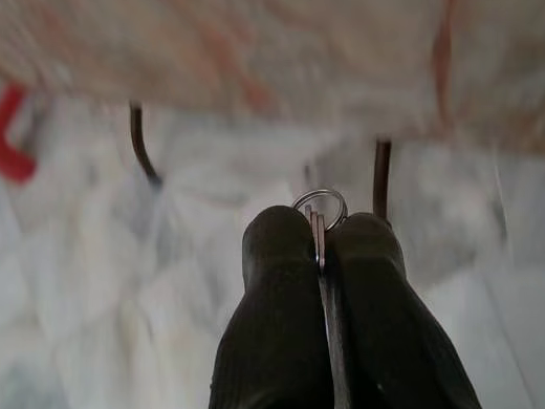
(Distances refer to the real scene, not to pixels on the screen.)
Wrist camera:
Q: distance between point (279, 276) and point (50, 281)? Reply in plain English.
Point (50, 281) lies at a distance from point (279, 276) of about 996 mm.
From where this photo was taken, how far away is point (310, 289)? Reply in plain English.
The image puts point (310, 289) at a depth of 70 mm.
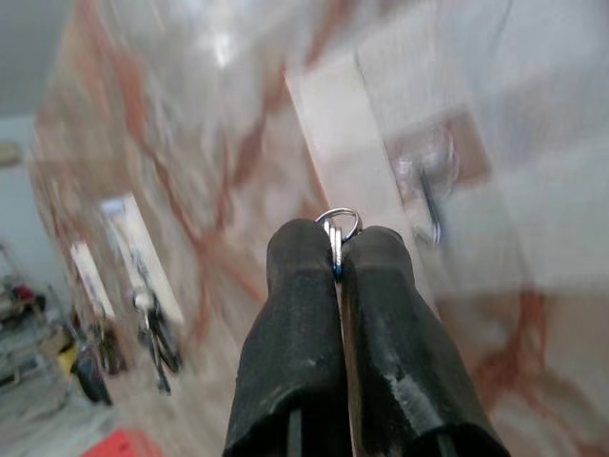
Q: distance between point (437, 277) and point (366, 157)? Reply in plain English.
Point (366, 157) lies at a distance from point (437, 277) of about 50 mm.
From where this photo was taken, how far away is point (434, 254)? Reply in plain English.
The image puts point (434, 254) at a depth of 133 mm.
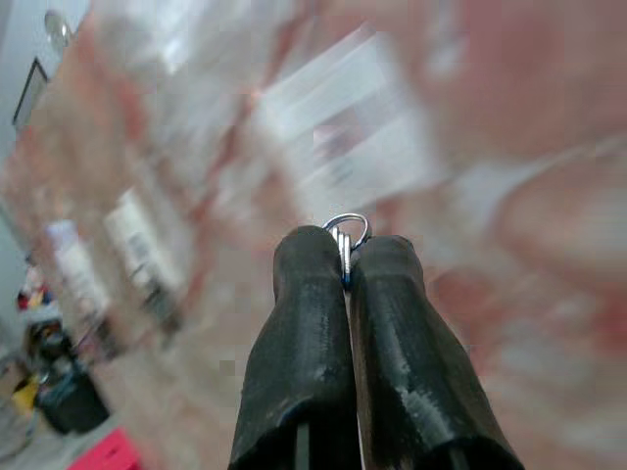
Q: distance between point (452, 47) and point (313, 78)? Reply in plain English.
Point (313, 78) lies at a distance from point (452, 47) of about 85 mm.
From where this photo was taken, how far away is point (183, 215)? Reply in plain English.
The image puts point (183, 215) at a depth of 382 mm.
